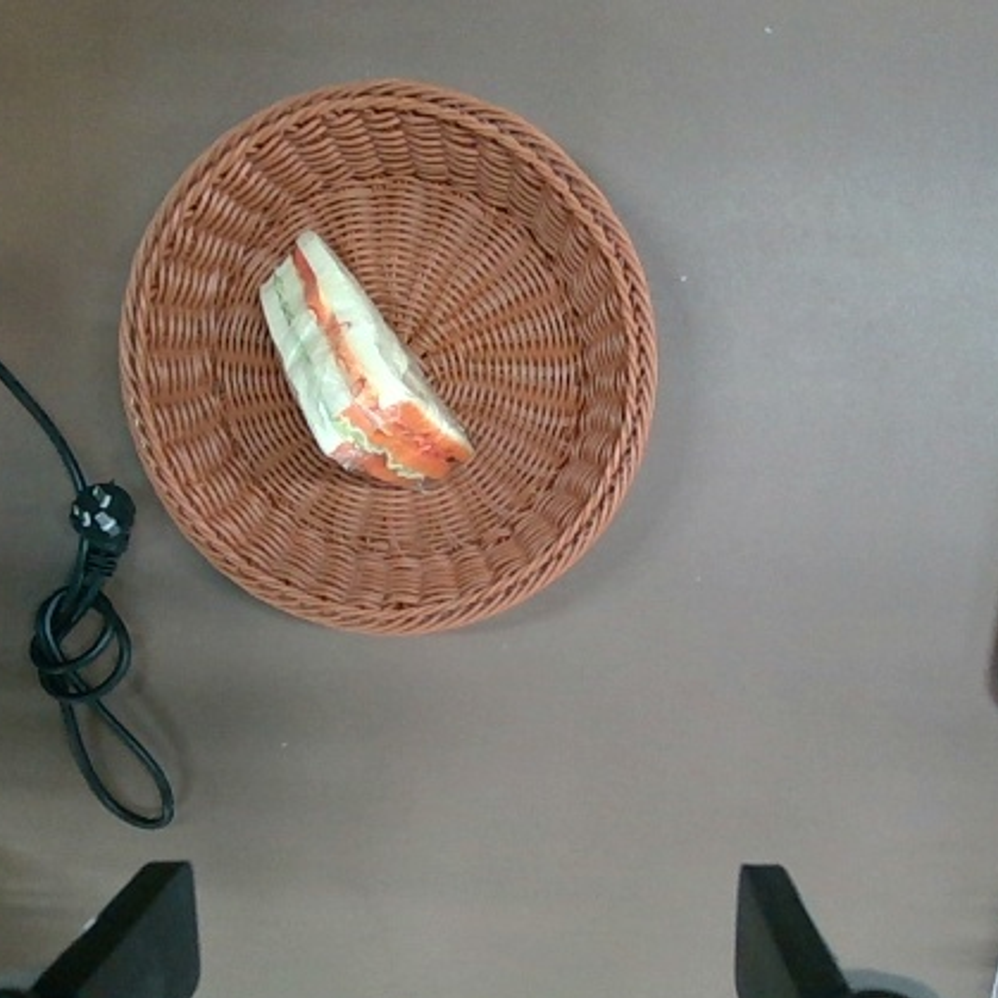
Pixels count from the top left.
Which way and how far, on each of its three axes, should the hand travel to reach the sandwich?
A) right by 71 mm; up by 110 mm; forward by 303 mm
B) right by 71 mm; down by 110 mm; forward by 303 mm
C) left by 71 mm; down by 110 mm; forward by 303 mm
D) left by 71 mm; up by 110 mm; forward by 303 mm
D
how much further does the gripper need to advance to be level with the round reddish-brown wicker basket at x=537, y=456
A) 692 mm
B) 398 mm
B
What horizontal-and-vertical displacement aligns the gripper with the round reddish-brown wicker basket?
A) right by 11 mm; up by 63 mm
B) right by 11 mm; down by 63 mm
A
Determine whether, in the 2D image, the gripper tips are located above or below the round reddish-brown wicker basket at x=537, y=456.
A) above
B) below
B
